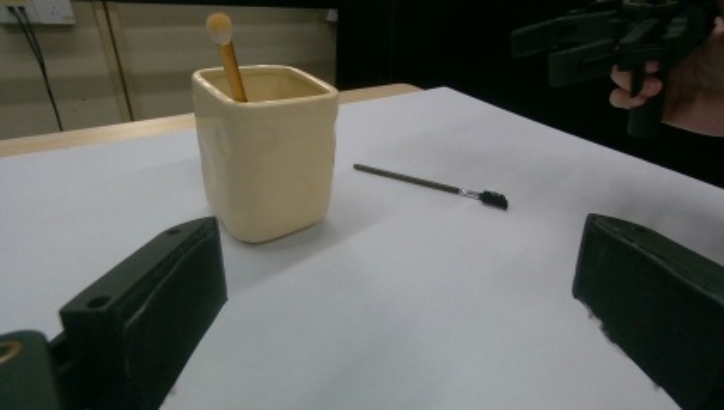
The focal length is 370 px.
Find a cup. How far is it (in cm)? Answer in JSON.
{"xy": [267, 139], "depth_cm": 22.8}
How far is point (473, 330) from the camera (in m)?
0.24
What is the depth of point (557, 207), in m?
0.38
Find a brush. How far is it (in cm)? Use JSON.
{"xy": [217, 21], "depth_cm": 18.3}
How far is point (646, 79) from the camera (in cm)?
29.3
